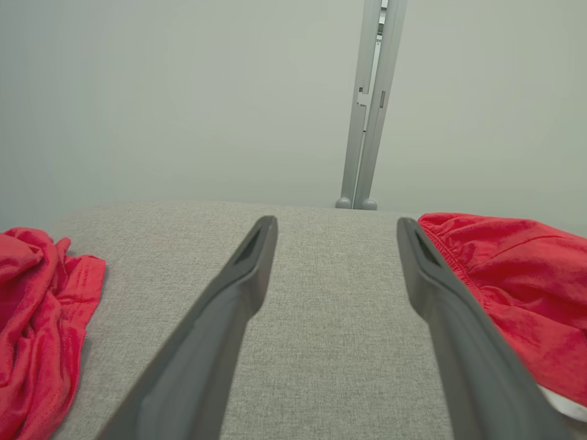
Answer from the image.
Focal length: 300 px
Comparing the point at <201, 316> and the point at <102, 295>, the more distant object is the point at <102, 295>.
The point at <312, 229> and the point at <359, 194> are 40.2 cm apart.
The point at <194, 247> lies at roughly 33.7 cm from the camera.
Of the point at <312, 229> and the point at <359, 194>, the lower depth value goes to the point at <312, 229>.
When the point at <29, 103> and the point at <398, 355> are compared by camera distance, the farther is the point at <29, 103>.
